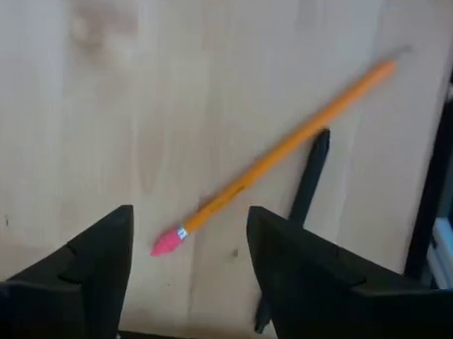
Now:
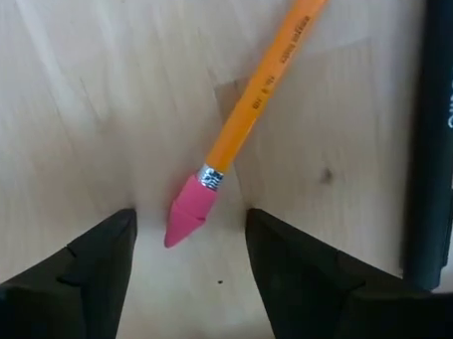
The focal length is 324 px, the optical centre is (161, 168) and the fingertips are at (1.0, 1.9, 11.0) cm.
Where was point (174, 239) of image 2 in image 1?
[155, 253]
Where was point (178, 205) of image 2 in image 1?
[164, 240]
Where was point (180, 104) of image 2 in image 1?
[182, 198]
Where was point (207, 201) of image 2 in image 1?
[177, 242]
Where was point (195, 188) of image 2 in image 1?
[174, 236]
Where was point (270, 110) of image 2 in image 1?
[217, 216]
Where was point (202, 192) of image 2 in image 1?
[176, 237]
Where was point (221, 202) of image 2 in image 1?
[183, 246]
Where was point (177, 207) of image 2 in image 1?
[163, 240]
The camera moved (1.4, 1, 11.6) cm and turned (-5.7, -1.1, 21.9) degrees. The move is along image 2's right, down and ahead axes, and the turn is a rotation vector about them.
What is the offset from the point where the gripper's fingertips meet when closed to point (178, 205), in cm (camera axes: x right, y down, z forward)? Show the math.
Same point in image 1: (164, 240)
Lens distortion: small
Without the rotation = (164, 240) rotated by (5.7, 1.1, -21.9) degrees = (190, 200)
Parallax in x = 190 − 178 = 12 px
Pixels from centre = 190 − 161 = 29 px
Depth = (focal length × move right − pixels from centre × move ahead) / parallax = (324 × 1.4 − 29 × 11.6) / 12 = (453.6 − 336.4) / 12 = 117.2 / 12 = 9.8 cm
Right of the camera = (x − centre x) × depth / focal length = (178 − 161) × 9.8 / 324 = 0.5 cm
Down from the camera = (y − centre y) × depth / focal length = (205 − 168) × 9.8 / 324 = 1.1 cm
From the fingertips = (right, down, depth) − fingertips = (0.5, 1.1, 9.8) − (1.0, 1.9, 11.0) = (-0.5, -0.8, -1.2) cm
If I closed now, would that point be between the fingertips? maybe
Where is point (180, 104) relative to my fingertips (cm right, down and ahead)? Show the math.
Same point in image 1: (182, 198)
Lens distortion: small
Without the rotation = (182, 198) rotated by (5.7, 1.1, -21.9) degrees = (192, 155)
Parallax in y = 155 − 104 = 51 px
Pixels from centre = 155 − 168 = -13 px
Depth = (focal length × move down − pixels from centre × move ahead) / parallax = (324 × 1 − (-13) × 11.6) / 51 = (324 − (-150.8)) / 51 = 474.8 / 51 = 9.3 cm
Right of the camera = (x − centre x) × depth / focal length = (180 − 161) × 9.3 / 324 = 0.5 cm
Down from the camera = (y − centre y) × depth / focal length = (104 − 168) × 9.3 / 324 = -1.8 cm
From the fingertips = (right, down, depth) − fingertips = (0.5, -1.8, 9.3) − (1.0, 1.9, 11.0) = (-0.5, -3.7, -1.7) cm
If I closed now, would that point be between the fingertips? no
